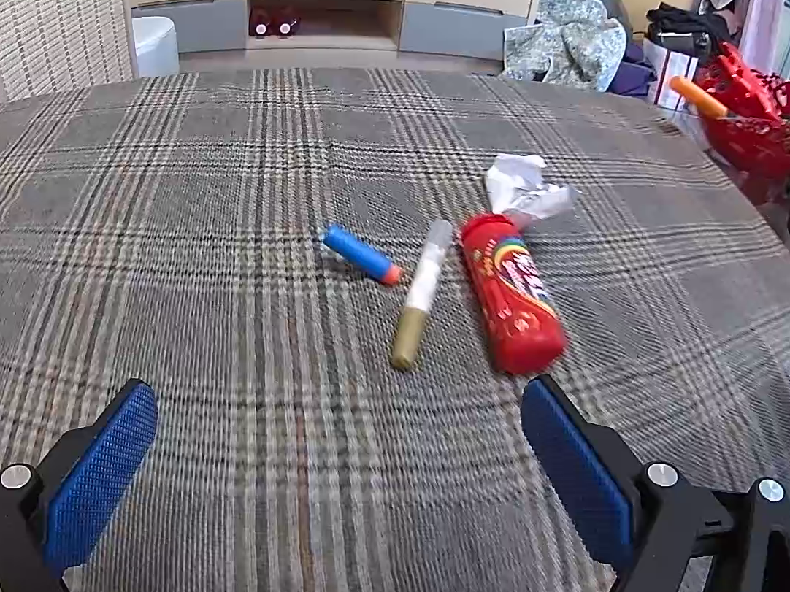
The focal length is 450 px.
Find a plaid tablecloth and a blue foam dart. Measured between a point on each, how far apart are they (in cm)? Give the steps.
Plaid tablecloth: pixel (121, 239), depth ≈ 25.3 cm
Blue foam dart: pixel (363, 266), depth ≈ 23.5 cm
Offset in the image plane ≈ 14.7 cm
Depth offset = 25.3 - 23.5 = 1.8 cm
Total distance = √(offset in the image plane² + depth offset²) = √(14.7² + 1.8²) = 14.8 cm
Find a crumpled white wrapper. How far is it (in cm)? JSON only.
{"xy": [522, 187], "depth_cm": 27.9}
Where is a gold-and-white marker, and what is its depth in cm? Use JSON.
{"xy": [418, 297], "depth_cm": 22.2}
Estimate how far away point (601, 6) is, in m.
1.310
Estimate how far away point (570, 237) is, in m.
0.281
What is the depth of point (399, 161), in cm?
32.8
